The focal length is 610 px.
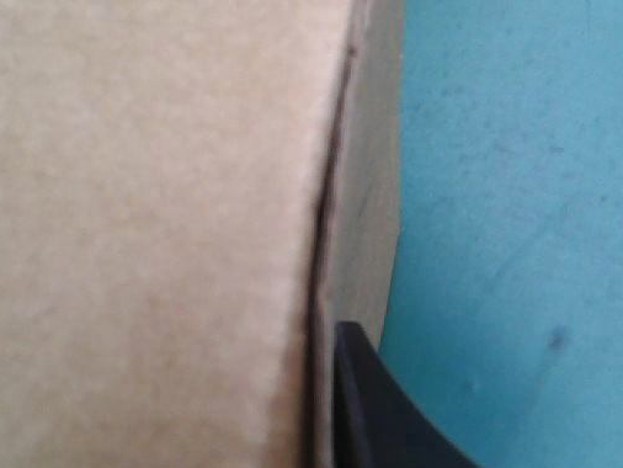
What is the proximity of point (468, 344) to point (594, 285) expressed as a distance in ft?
0.17

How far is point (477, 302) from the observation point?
242 millimetres

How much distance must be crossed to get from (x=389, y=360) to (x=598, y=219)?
0.10 metres

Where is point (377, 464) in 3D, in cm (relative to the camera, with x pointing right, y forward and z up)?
(0.8, 7.4, -2.7)

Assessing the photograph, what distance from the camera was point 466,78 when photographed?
0.26 m

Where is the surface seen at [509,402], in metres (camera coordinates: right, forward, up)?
(0.074, 0.234, -0.063)

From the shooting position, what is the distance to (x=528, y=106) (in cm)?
24.7

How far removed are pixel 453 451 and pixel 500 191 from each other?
0.597ft

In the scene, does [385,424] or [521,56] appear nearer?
[385,424]

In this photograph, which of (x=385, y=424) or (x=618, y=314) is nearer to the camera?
(x=385, y=424)

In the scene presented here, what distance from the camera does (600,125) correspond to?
24.0cm

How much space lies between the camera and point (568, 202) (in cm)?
23.9

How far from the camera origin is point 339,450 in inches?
3.57

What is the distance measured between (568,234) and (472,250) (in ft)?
0.12

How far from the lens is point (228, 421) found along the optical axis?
83mm

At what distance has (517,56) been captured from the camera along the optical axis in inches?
9.89
